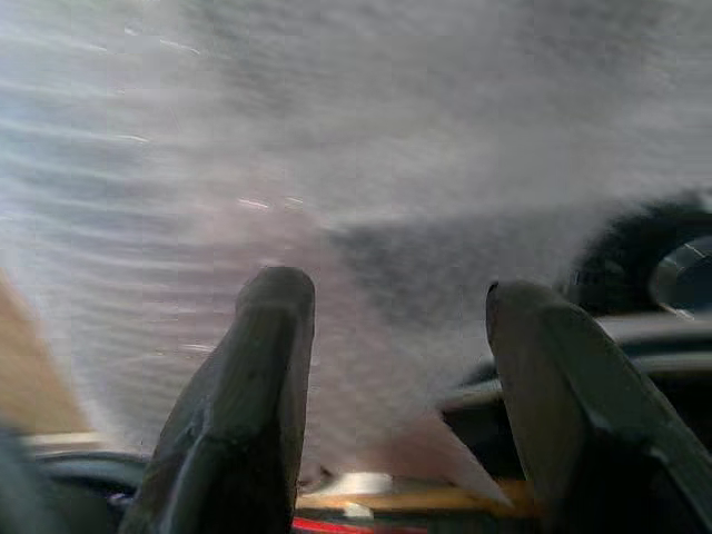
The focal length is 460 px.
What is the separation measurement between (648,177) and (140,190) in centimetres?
15.4

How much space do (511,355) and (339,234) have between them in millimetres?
66

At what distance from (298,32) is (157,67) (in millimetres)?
32

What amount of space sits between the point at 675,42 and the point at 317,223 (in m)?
0.099

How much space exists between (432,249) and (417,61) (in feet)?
0.199

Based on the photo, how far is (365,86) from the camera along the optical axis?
0.108m

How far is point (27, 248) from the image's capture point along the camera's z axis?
12.3cm

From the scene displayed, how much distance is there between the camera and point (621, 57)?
0.365 feet

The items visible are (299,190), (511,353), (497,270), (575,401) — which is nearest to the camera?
(575,401)

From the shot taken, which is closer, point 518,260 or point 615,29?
point 615,29

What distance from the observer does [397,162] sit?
125mm

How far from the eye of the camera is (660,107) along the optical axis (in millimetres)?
123

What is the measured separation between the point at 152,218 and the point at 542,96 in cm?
10.6

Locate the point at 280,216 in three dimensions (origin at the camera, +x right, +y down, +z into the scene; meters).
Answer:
(-0.022, -0.013, 0.126)

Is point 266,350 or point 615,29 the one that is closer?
point 266,350

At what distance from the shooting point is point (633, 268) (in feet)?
0.620

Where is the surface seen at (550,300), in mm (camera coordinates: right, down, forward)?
(33, 6, 80)

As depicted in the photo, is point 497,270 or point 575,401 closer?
point 575,401

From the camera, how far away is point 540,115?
121 millimetres

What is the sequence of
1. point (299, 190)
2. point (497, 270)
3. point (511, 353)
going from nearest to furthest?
point (511, 353)
point (299, 190)
point (497, 270)

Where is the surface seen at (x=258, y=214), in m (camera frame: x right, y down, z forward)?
(-0.028, -0.014, 0.124)

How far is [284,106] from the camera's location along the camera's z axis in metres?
0.109

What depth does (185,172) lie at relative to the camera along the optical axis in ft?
0.372
